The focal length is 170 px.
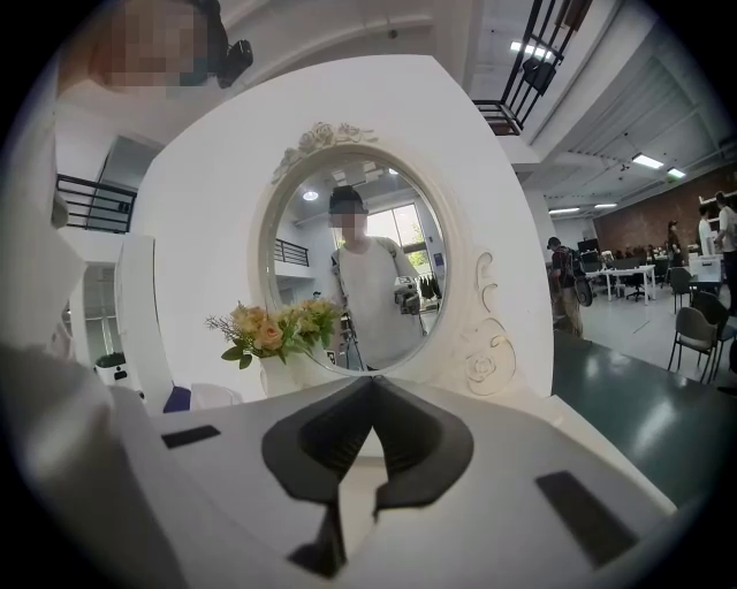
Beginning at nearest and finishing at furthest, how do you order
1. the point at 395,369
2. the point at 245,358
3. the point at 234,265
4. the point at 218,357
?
the point at 245,358, the point at 395,369, the point at 234,265, the point at 218,357

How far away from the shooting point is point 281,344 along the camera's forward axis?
0.31m

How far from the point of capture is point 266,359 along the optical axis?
31.9 centimetres

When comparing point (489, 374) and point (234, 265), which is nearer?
point (489, 374)

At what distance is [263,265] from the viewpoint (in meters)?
0.42

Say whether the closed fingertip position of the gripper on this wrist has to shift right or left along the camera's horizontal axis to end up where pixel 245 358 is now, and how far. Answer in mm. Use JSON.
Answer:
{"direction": "left", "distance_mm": 238}

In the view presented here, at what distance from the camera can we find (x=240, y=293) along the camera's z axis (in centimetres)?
43.0

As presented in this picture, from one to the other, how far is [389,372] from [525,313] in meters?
0.33

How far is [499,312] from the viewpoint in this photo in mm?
301

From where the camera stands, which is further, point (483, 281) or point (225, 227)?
point (225, 227)

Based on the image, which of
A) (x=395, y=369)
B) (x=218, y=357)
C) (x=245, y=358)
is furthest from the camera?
(x=218, y=357)

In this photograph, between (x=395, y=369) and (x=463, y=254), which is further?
(x=395, y=369)

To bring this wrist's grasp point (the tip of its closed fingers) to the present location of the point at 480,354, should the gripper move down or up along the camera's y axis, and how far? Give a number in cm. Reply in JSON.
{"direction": "down", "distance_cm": 7.2}

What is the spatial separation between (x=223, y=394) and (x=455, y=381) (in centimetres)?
81.5

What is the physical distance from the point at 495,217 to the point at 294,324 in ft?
1.54

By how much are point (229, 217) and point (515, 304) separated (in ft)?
2.64

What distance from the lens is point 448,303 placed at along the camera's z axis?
1.023 ft

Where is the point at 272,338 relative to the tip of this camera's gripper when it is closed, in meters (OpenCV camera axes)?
(-0.174, 0.031, 0.179)

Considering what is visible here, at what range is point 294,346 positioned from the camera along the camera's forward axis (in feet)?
1.16

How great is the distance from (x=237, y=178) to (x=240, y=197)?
0.09 metres

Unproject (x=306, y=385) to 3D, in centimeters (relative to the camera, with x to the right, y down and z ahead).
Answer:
(-15.7, 22.5, 37.5)

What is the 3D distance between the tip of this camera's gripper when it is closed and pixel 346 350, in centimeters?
33.9

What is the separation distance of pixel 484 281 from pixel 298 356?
448 millimetres

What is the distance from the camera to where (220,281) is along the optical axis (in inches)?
17.94

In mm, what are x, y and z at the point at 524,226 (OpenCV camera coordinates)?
(348, -152, 306)

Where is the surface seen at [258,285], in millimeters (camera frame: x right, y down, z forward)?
(-295, -18, 405)

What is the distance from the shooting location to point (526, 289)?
301mm
